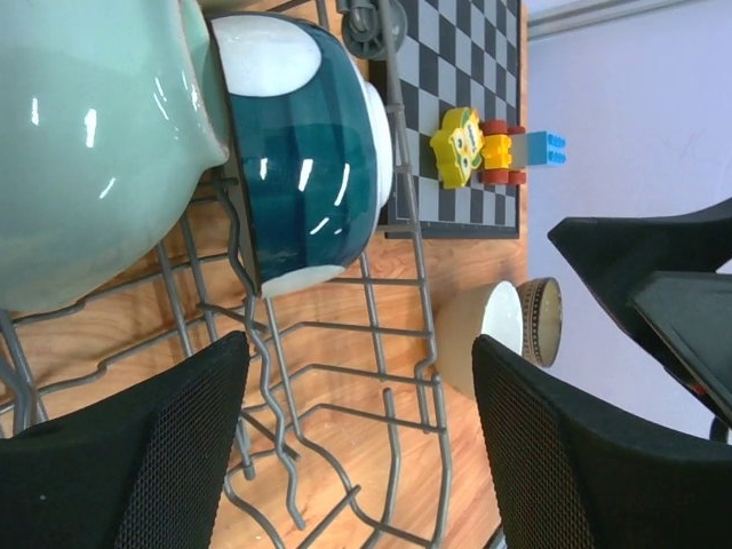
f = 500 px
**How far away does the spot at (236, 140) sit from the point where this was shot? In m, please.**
around 0.154 m

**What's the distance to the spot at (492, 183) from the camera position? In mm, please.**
around 509 mm

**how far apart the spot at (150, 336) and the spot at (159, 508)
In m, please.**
around 0.163 m

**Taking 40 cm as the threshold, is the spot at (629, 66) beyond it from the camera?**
yep

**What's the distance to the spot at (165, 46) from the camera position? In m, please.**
around 0.124 m

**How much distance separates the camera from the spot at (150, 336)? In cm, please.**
around 23.1 cm

